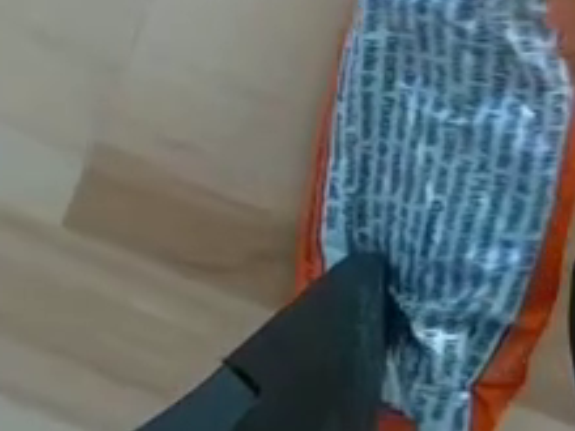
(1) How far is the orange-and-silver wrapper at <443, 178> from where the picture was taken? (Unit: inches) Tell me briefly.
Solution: 3.6 inches from the camera.
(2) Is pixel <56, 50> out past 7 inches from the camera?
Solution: no
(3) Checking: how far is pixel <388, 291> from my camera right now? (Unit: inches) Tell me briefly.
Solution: Approximately 3.8 inches.
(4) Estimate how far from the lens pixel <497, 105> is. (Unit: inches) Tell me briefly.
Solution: 3.5 inches from the camera.
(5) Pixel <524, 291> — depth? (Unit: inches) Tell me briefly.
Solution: Estimated at 3.6 inches.
